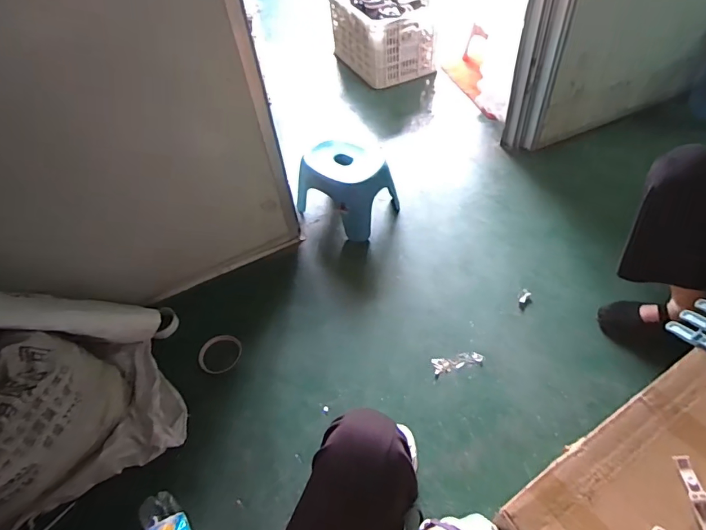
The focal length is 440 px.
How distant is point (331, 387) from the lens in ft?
3.54

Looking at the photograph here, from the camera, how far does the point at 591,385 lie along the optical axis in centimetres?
99.1

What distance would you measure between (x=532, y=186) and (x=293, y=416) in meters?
1.05

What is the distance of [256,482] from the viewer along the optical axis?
0.98 m

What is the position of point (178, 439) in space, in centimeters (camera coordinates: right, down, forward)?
(-39.9, 40.0, 101.7)

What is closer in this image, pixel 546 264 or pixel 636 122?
pixel 546 264

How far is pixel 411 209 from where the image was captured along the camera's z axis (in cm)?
138.9

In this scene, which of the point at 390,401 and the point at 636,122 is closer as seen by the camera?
the point at 390,401

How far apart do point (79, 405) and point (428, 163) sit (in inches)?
47.85

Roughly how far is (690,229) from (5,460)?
1.38m

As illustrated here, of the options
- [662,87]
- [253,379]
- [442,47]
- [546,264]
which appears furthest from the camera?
[442,47]

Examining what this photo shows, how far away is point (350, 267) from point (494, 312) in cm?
40.6

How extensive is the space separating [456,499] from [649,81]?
1460 millimetres

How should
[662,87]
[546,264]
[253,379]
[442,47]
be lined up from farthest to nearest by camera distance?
[442,47] → [662,87] → [546,264] → [253,379]

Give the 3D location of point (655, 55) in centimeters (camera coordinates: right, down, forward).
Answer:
(95.6, -66.2, 140.0)

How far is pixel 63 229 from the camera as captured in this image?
3.342 ft

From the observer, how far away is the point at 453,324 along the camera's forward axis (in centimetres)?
114.3

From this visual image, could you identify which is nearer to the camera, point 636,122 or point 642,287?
point 642,287

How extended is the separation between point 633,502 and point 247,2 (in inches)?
67.94

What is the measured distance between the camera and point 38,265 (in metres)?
1.01

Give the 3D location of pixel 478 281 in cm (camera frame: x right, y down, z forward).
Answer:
(34.6, 4.6, 121.9)

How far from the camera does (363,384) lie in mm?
1080

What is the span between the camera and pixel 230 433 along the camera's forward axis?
1055mm
